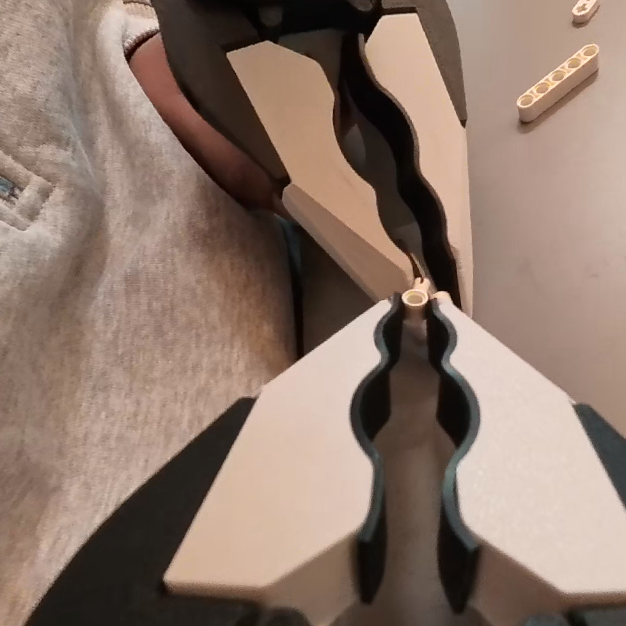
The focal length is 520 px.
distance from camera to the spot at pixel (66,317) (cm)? 18 centimetres
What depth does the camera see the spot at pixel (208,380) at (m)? 0.18 metres
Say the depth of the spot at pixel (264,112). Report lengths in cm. 16 centimetres
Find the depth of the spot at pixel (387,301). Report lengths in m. 0.13 metres
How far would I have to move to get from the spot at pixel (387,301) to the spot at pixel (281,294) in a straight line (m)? 0.09 metres
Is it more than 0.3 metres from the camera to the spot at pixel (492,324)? no
